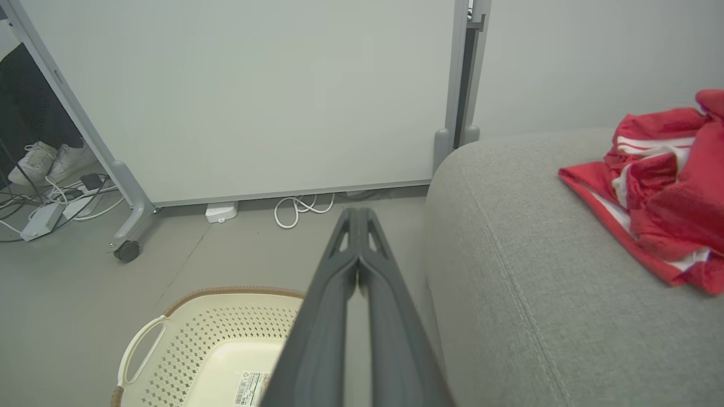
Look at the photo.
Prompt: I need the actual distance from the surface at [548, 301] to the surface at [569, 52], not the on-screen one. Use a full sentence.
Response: From the surface at [548, 301] to the surface at [569, 52] it is 66.7 cm.

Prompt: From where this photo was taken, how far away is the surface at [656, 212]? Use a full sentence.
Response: Along the camera's viewing axis, the surface at [656, 212] is 21.3 cm out.

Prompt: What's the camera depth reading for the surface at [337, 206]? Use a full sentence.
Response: The surface at [337, 206] has a depth from the camera of 90.7 cm.

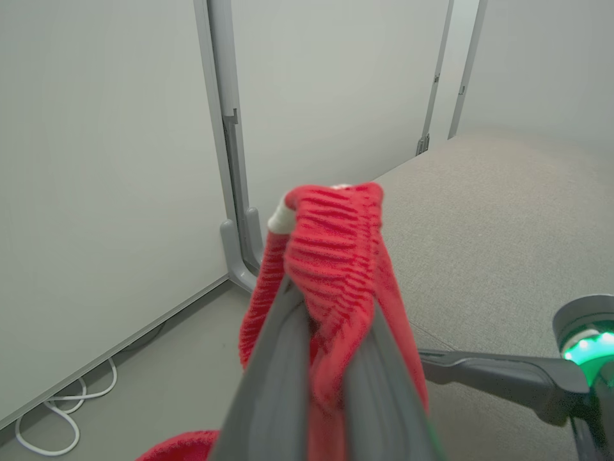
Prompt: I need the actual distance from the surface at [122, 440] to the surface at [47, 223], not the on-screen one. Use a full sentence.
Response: From the surface at [122, 440] to the surface at [47, 223] it is 42.6 cm.

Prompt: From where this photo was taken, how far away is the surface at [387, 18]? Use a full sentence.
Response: Along the camera's viewing axis, the surface at [387, 18] is 92.4 cm out.

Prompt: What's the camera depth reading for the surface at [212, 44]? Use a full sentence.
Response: The surface at [212, 44] has a depth from the camera of 60.7 cm.

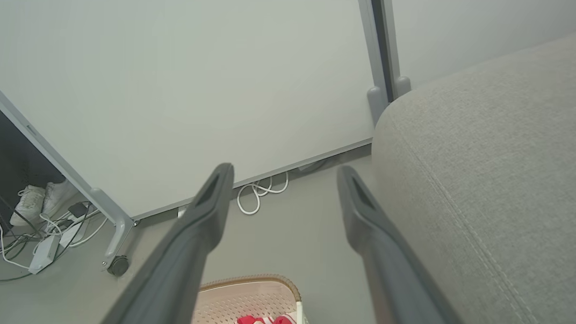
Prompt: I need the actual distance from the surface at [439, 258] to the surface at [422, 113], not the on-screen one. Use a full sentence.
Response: From the surface at [439, 258] to the surface at [422, 113] it is 20.4 cm.

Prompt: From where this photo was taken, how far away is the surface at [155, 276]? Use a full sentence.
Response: Along the camera's viewing axis, the surface at [155, 276] is 6.2 cm out.

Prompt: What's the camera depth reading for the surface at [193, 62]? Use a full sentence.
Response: The surface at [193, 62] has a depth from the camera of 65.7 cm.

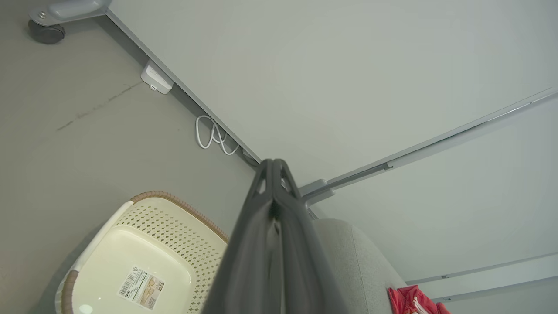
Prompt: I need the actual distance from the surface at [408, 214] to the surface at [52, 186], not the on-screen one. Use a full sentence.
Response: From the surface at [408, 214] to the surface at [52, 186] it is 124.6 cm.

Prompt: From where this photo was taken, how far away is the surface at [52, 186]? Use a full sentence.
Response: Along the camera's viewing axis, the surface at [52, 186] is 38.3 cm out.

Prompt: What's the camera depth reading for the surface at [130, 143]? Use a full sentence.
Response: The surface at [130, 143] has a depth from the camera of 54.7 cm.

